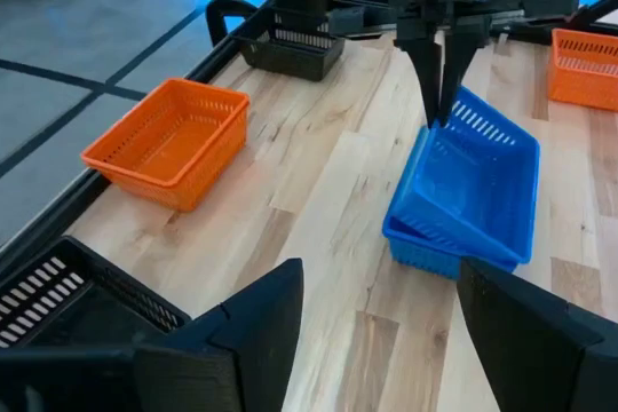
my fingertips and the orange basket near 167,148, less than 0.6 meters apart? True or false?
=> True
